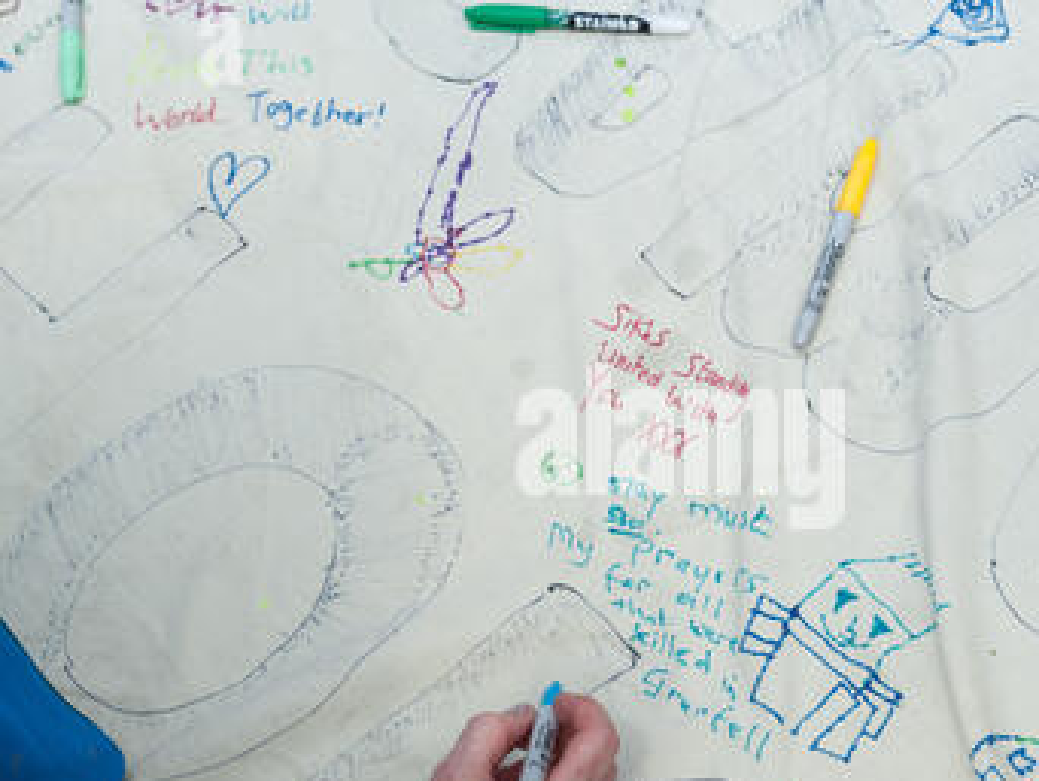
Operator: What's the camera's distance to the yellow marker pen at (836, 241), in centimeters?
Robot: 115.8 centimeters
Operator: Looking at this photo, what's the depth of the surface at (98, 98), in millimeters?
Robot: 1229 millimeters
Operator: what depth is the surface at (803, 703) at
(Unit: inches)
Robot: 42.9 inches
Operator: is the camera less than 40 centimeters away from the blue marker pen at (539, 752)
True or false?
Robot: false
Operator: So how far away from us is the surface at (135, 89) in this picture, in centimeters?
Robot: 123.1 centimeters
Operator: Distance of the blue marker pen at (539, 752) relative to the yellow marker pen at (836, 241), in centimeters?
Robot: 37.6 centimeters
